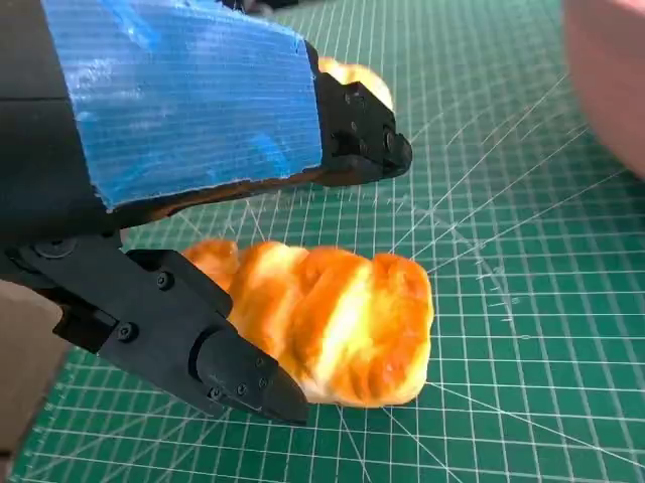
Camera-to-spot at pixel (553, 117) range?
22.2 cm
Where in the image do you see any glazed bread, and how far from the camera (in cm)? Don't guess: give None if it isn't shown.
(338, 322), 12.9 cm
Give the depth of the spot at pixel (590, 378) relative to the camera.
14.1 cm
